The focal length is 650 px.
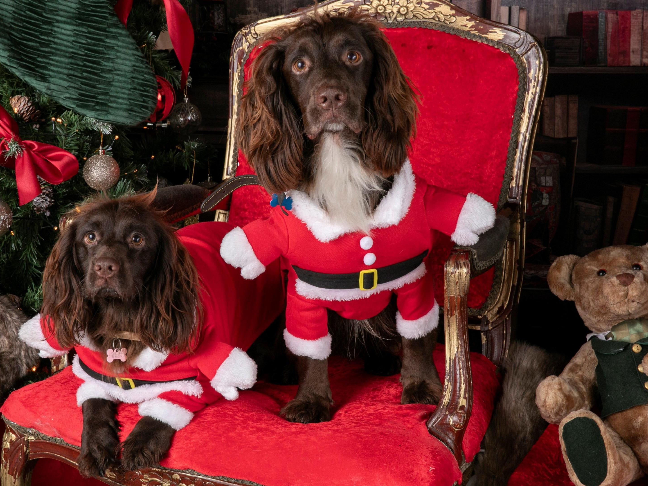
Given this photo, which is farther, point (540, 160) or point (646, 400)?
point (540, 160)

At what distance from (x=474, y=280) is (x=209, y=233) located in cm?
83

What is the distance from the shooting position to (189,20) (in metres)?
2.16

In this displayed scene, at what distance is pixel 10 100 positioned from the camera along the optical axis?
6.87 feet

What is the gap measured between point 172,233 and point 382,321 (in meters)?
0.61

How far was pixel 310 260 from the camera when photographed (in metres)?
1.58

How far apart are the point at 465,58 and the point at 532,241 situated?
150cm

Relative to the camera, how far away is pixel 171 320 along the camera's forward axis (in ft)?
4.82

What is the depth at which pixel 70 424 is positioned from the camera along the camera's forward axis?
153 cm

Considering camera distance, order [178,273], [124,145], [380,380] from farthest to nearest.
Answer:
[124,145]
[380,380]
[178,273]

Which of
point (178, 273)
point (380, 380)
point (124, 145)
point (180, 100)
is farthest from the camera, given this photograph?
point (180, 100)

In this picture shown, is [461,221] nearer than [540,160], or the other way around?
[461,221]

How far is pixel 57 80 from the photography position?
187cm

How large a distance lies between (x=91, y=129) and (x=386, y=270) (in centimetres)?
122

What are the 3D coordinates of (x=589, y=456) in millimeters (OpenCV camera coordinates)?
(631, 509, 1578)

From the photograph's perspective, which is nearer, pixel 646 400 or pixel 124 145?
pixel 646 400

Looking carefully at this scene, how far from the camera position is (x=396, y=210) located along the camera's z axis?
5.06ft

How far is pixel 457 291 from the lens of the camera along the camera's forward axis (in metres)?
1.57

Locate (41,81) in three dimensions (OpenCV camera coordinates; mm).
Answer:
(-808, -462, 1842)

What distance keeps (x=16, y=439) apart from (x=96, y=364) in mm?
350

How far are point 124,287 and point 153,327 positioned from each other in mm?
118

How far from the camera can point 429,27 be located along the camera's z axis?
2104 mm

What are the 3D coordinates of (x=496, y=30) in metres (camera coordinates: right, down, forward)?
(0.53, -0.65, 2.02)
